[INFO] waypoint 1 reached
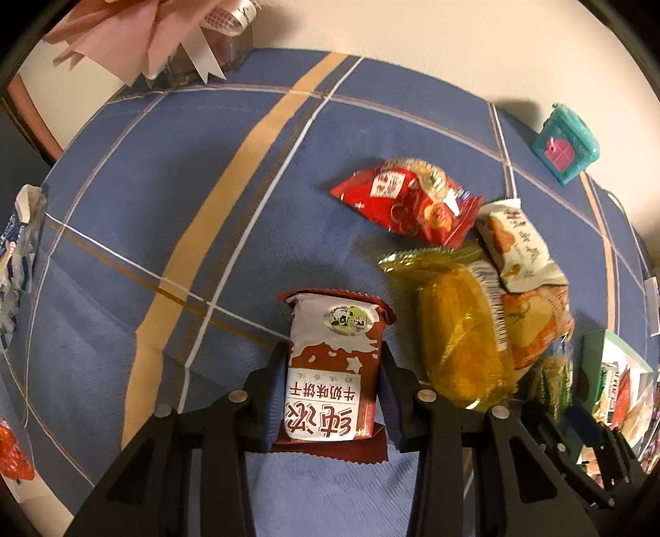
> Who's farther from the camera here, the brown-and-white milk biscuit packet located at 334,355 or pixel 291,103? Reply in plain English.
When the brown-and-white milk biscuit packet located at 334,355 and pixel 291,103 are compared by camera distance, the farther is pixel 291,103.
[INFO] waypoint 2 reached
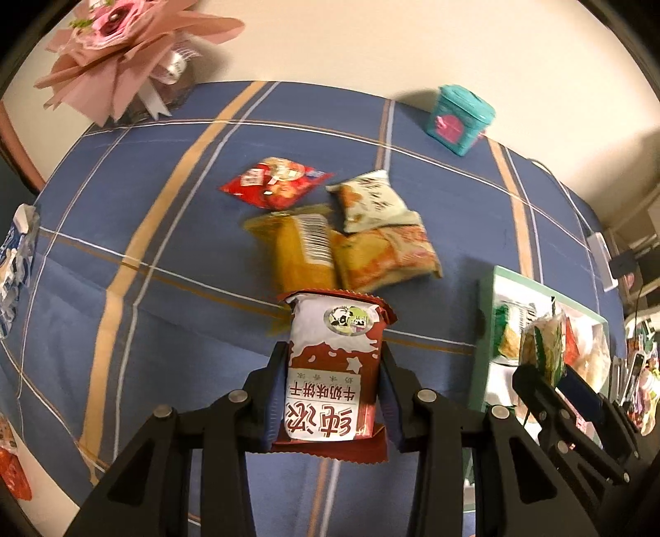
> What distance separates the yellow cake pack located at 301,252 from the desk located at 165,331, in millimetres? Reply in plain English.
As the crow flies, the yellow cake pack located at 301,252 to the desk located at 165,331 is 137 mm.
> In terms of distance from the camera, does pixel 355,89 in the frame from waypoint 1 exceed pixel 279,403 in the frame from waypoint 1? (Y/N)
Y
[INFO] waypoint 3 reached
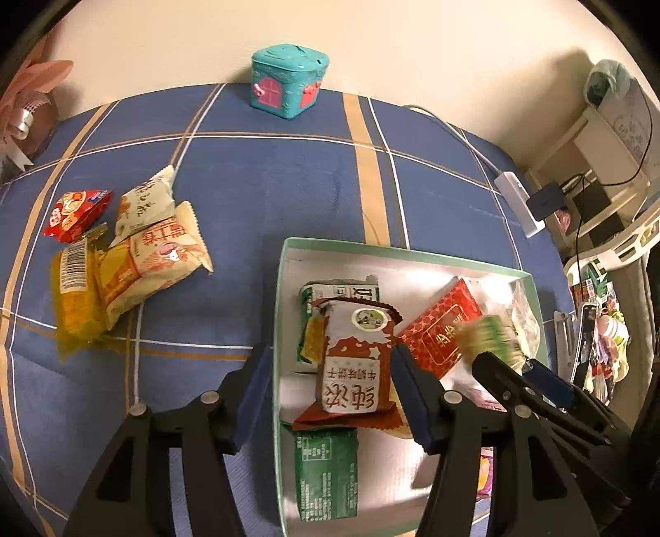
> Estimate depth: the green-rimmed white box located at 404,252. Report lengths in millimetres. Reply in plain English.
The distance from the camera to the green-rimmed white box located at 404,252 is 201 mm.
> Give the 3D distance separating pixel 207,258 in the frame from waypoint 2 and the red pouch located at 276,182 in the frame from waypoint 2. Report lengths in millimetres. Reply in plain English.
A string stretched from pixel 207,258 in the frame from waypoint 2 to the red pouch located at 276,182 in the frame from waypoint 2 would measure 91 mm.
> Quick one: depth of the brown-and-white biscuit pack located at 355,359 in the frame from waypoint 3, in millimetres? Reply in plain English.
Along the camera's viewing axis, the brown-and-white biscuit pack located at 355,359 in the frame from waypoint 3 is 135 mm out.
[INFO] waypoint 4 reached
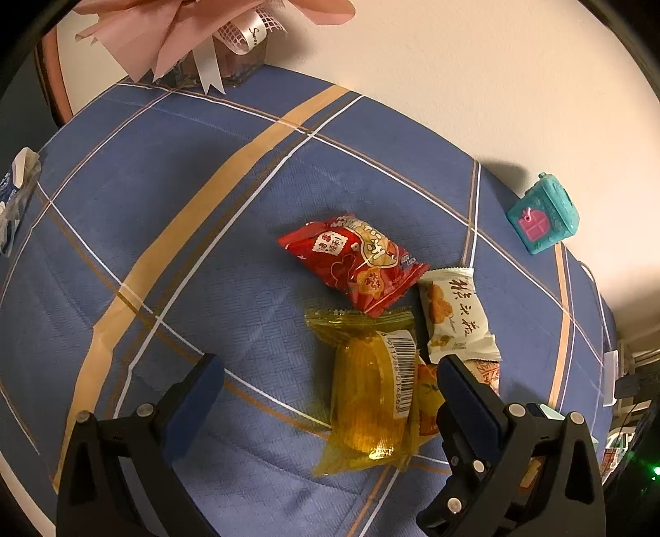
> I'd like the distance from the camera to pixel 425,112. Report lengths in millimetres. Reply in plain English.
In this image, the depth of pixel 425,112 is roughly 283 mm.
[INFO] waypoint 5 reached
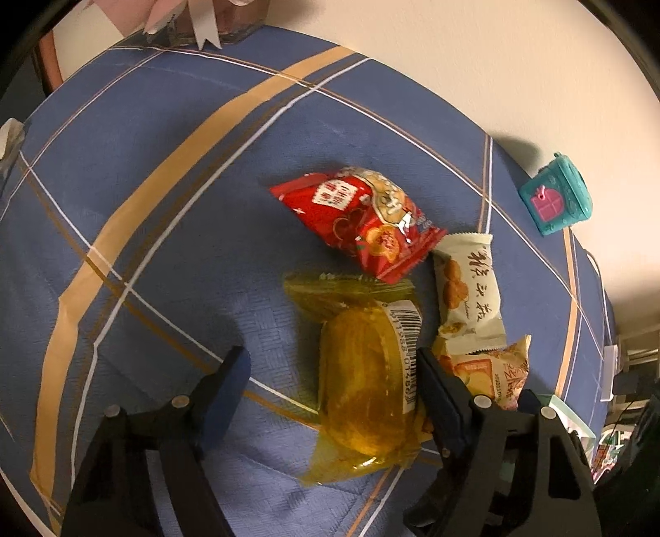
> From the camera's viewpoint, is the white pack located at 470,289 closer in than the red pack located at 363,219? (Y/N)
N
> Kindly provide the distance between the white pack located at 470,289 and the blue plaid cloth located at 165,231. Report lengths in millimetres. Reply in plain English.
Between the white pack located at 470,289 and the blue plaid cloth located at 165,231, the distance is 196 mm.
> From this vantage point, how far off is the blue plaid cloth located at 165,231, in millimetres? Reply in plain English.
Looking through the camera, the blue plaid cloth located at 165,231 is about 126 mm away.
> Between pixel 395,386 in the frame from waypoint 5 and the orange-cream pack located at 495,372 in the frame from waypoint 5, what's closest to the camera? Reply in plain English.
Pixel 395,386 in the frame from waypoint 5 and the orange-cream pack located at 495,372 in the frame from waypoint 5 differ in depth, and the closer of them is pixel 395,386 in the frame from waypoint 5.
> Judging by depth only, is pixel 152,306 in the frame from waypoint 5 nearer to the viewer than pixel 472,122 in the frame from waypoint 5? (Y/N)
Y
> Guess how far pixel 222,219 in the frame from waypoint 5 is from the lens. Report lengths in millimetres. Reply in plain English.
The distance from the camera to pixel 222,219 in the frame from waypoint 5 is 138 mm.
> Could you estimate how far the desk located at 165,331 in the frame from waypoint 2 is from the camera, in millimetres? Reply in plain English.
The picture puts the desk located at 165,331 in the frame from waypoint 2 at a depth of 183 mm.
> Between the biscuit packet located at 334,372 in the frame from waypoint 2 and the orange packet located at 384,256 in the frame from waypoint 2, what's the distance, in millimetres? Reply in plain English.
The biscuit packet located at 334,372 in the frame from waypoint 2 and the orange packet located at 384,256 in the frame from waypoint 2 sit about 110 mm from each other.
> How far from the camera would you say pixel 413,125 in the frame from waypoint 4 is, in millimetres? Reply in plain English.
Pixel 413,125 in the frame from waypoint 4 is at a depth of 292 mm.
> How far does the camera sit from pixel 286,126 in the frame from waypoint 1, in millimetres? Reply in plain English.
The camera sees pixel 286,126 in the frame from waypoint 1 at a depth of 191 mm.
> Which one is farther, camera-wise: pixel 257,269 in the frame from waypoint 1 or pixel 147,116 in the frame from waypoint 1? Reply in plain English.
Measured from the camera, the farther of pixel 257,269 in the frame from waypoint 1 and pixel 147,116 in the frame from waypoint 1 is pixel 147,116 in the frame from waypoint 1.
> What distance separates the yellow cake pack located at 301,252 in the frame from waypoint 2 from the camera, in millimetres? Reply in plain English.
The estimated depth of the yellow cake pack located at 301,252 in the frame from waypoint 2 from the camera is 168 mm.
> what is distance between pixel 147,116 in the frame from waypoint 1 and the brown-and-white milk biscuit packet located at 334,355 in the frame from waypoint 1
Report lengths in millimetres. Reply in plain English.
The direct distance between pixel 147,116 in the frame from waypoint 1 and the brown-and-white milk biscuit packet located at 334,355 in the frame from waypoint 1 works out to 348 mm.
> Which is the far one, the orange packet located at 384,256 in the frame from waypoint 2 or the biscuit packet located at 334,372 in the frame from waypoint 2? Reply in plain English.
Depth comparison of the orange packet located at 384,256 in the frame from waypoint 2 and the biscuit packet located at 334,372 in the frame from waypoint 2: the farther is the orange packet.
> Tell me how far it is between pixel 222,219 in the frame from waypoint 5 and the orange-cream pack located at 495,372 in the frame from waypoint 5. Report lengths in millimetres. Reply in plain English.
Pixel 222,219 in the frame from waypoint 5 and the orange-cream pack located at 495,372 in the frame from waypoint 5 sit about 184 mm from each other.
